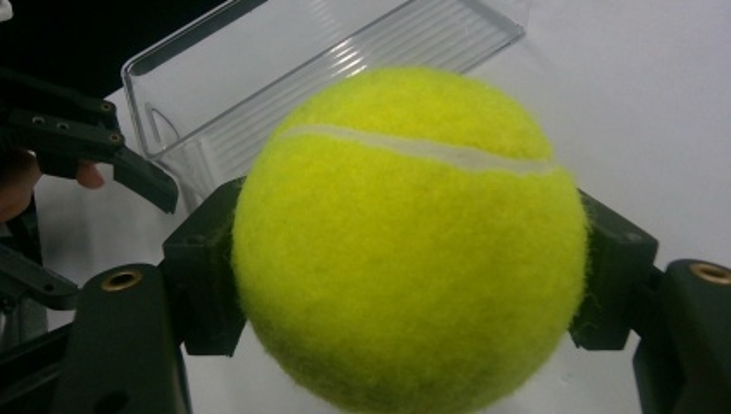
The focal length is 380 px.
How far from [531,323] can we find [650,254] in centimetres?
3.1

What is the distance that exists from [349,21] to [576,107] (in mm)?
201

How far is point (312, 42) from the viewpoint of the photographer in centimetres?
32.5

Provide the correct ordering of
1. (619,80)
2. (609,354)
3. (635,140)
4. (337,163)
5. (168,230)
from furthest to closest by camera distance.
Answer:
(168,230)
(619,80)
(635,140)
(609,354)
(337,163)

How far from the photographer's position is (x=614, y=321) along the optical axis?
0.248 feet

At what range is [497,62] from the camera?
26.5 centimetres

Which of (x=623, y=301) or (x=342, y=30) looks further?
(x=342, y=30)

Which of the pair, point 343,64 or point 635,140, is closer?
point 635,140

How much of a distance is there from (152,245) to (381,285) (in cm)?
25.9

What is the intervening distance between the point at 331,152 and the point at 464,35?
0.872ft

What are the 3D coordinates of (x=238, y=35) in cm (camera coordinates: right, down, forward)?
(-9.9, -13.5, 29.4)

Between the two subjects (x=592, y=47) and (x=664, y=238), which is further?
(x=592, y=47)

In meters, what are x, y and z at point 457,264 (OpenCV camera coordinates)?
(0.014, 0.009, 0.057)

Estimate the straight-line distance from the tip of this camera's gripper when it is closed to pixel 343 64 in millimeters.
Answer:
226

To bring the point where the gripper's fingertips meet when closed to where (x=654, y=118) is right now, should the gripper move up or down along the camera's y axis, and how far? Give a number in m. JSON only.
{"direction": "up", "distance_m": 0.058}

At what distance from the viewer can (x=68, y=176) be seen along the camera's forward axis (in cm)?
22.9

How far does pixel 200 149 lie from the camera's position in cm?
28.5

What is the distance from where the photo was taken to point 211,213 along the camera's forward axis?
0.272ft

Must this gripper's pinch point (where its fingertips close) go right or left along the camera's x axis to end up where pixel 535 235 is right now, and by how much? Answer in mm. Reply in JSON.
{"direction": "right", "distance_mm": 18}

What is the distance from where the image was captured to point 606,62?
24.1cm

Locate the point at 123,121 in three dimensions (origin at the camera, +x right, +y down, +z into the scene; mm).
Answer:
(-222, -78, 342)

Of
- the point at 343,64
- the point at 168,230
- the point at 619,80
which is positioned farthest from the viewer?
the point at 343,64

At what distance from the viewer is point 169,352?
0.182 feet

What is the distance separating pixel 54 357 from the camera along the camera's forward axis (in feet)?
0.211

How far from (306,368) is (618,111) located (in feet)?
0.795

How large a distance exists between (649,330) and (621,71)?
0.227 m

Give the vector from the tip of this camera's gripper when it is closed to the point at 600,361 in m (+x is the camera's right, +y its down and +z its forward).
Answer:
(0.096, 0.062, 0.053)
